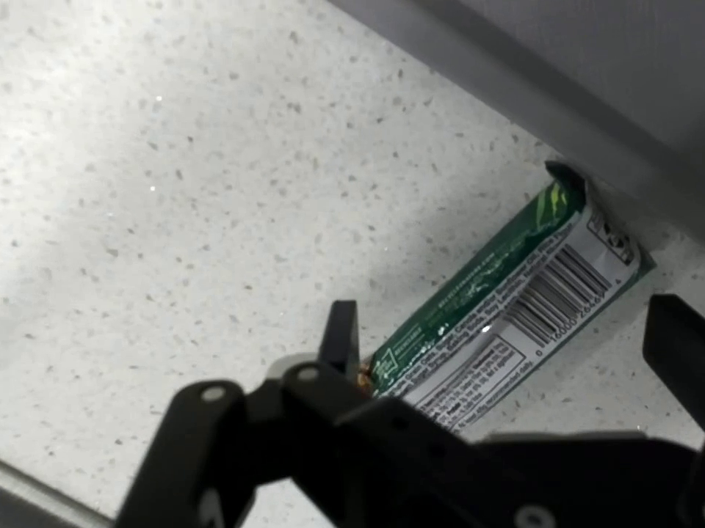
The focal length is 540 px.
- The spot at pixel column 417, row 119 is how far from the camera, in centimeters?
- Approximately 17.1 centimeters
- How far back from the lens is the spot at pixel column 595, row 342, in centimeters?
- Approximately 20.4 centimeters
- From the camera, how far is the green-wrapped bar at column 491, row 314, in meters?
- Approximately 0.175 meters
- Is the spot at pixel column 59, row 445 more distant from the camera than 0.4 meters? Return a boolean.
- False
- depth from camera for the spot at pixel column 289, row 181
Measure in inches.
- Approximately 7.1 inches
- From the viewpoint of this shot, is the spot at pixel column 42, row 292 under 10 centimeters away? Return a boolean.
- False
